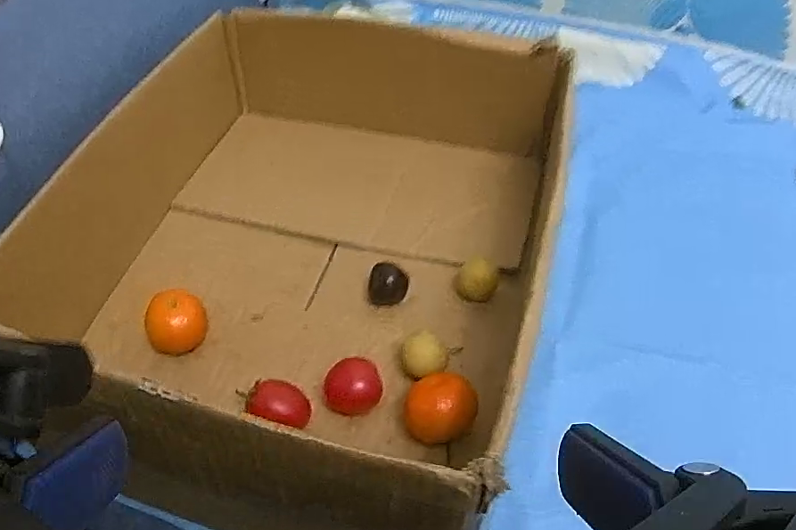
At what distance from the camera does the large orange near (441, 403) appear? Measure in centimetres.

The large orange near (441, 403) sits about 32.4 cm away.

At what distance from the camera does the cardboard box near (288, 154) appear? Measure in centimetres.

The cardboard box near (288, 154) sits about 52.8 cm away.

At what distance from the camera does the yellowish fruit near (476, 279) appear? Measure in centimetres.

The yellowish fruit near (476, 279) sits about 40.3 cm away.

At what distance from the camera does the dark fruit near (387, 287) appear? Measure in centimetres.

The dark fruit near (387, 287) sits about 40.7 cm away.

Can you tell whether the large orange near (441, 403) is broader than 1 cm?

Yep

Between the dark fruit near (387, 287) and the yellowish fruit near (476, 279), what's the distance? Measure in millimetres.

My estimate is 55 mm.

